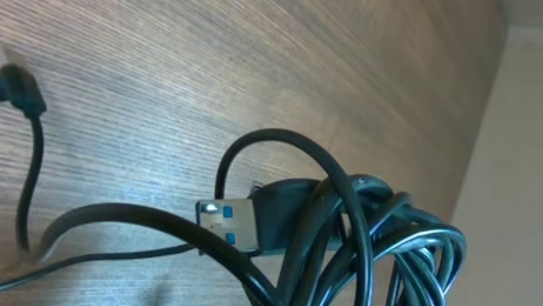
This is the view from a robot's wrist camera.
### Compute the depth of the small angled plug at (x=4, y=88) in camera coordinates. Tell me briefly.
Depth: 20.6 centimetres.

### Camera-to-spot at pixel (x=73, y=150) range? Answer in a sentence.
It's about 24.0 centimetres away.

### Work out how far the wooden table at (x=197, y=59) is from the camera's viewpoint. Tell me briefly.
About 28.8 centimetres from the camera.

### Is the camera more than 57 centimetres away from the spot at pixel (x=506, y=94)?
Yes

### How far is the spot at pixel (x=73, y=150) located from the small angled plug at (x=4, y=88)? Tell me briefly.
Around 4.6 centimetres, point to point.

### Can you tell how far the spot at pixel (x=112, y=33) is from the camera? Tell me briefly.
24.3 centimetres, roughly.

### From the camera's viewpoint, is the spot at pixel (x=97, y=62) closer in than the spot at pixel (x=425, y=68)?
Yes

